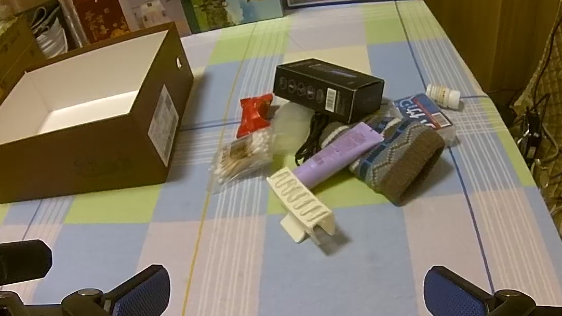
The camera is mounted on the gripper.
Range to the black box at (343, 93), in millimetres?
463
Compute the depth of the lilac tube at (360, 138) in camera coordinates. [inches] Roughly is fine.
17
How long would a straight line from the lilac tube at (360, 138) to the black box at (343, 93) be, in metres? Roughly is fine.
0.06
